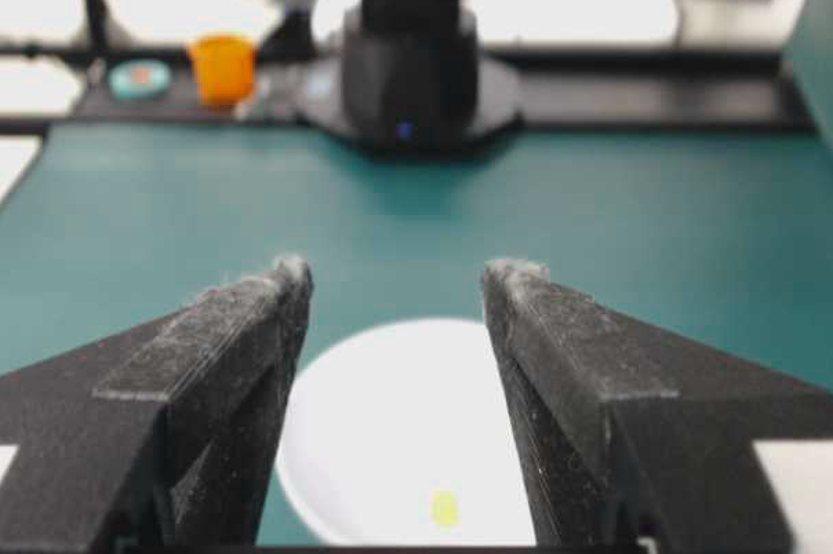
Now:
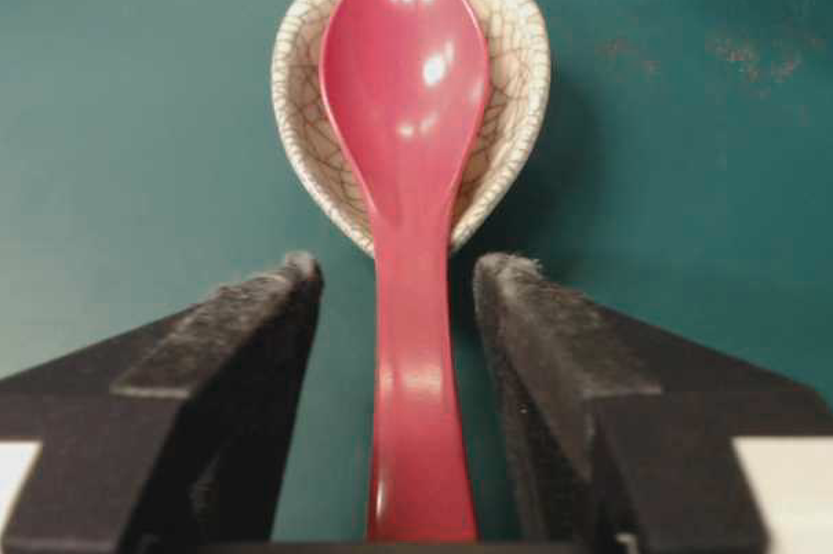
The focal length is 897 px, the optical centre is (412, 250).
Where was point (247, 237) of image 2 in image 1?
out of view
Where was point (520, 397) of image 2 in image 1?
on the gripper
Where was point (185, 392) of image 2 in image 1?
on the gripper
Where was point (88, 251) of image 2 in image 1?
out of view
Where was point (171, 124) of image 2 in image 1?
out of view
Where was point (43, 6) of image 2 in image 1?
out of view
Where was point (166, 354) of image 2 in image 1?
on the gripper
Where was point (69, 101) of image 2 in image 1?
out of view
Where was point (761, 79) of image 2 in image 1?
out of view
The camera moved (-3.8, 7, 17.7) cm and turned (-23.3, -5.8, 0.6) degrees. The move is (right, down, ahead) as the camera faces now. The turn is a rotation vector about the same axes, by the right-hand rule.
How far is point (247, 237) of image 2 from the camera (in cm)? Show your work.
In image 1: out of view, so can't triangulate
Depth by eye ≈ 20.9 cm
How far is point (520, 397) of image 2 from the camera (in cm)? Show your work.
In image 1: it moves with the camera, so can't triangulate
Depth by eye ≈ 13.0 cm
